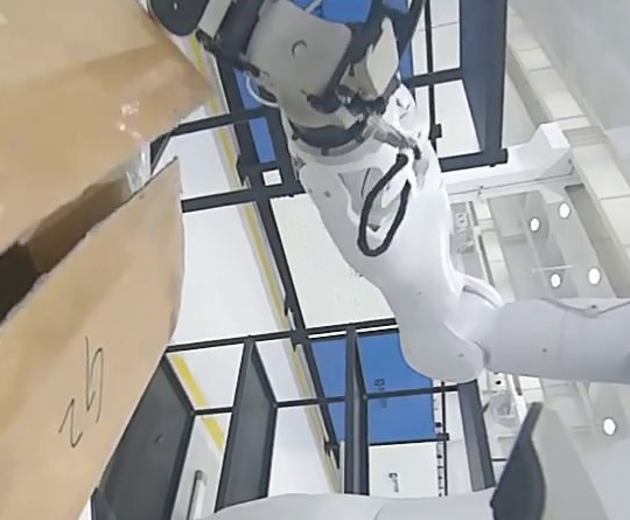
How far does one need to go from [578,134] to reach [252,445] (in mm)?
5233

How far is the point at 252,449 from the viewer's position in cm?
166.4

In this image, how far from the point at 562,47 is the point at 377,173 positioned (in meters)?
6.64

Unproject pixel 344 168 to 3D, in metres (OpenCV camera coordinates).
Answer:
(0.020, -0.062, 0.418)

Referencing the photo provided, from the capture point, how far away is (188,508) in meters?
1.85

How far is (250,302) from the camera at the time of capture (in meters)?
3.34

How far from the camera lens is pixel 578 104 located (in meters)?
6.10

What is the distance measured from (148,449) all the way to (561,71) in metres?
5.97

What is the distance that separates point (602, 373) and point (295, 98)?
1.396 feet

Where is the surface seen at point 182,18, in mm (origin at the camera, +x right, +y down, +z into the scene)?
(-71, -127, 322)

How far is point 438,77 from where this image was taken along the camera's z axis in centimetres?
122.5

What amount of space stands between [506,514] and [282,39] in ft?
0.98

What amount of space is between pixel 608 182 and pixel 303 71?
5.74 m

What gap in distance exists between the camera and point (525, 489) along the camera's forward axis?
9.9 centimetres

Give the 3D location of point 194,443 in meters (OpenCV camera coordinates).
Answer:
(-0.452, 0.680, 2.007)

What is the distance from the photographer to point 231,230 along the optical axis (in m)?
3.21

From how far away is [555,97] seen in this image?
6.15 metres

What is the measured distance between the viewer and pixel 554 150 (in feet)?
18.34
